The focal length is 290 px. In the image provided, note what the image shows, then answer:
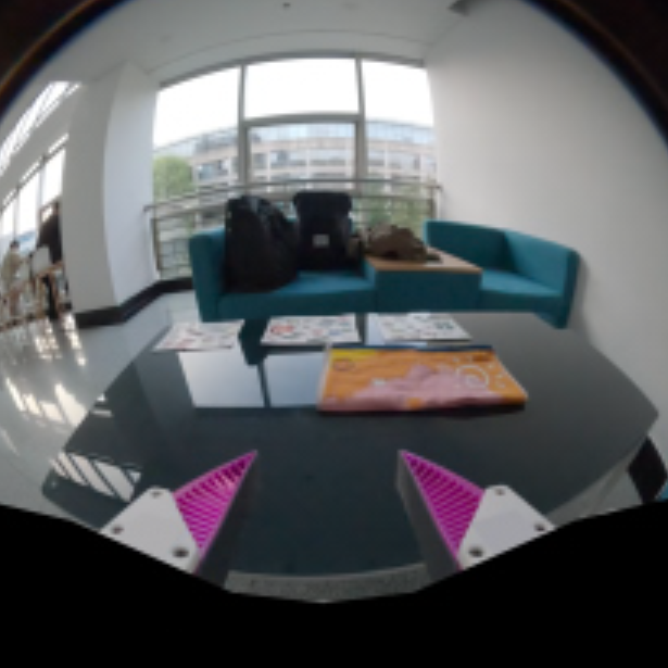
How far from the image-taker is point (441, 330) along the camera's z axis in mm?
659

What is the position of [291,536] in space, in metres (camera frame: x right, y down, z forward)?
(-0.040, 0.201, 0.229)

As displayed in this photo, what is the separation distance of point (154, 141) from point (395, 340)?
12.114 feet

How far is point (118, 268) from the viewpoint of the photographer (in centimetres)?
212.0

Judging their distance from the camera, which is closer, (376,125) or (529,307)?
(529,307)

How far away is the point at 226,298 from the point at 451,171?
96.35 inches

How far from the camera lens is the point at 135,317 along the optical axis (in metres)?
2.245

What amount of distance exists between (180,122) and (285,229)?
9.003ft

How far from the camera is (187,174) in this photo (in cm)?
255.0

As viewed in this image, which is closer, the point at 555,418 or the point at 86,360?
the point at 555,418

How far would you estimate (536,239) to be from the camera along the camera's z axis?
1277 mm

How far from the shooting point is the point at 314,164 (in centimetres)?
266.6

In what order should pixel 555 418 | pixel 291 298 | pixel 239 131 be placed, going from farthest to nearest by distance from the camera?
pixel 239 131 > pixel 291 298 > pixel 555 418

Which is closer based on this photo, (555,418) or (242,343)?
(555,418)

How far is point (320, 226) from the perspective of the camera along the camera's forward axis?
4.512 ft

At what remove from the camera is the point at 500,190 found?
161.1 cm

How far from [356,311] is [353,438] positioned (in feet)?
2.505

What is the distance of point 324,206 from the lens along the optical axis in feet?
4.532

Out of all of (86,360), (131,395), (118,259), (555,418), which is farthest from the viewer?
(118,259)

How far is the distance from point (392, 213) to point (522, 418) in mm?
2893

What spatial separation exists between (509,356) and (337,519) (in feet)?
1.645

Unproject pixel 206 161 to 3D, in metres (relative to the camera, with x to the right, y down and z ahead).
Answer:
(-1.394, -1.957, 2.521)

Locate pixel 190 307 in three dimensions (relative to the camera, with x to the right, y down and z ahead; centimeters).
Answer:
(-130.1, -24.8, 236.4)
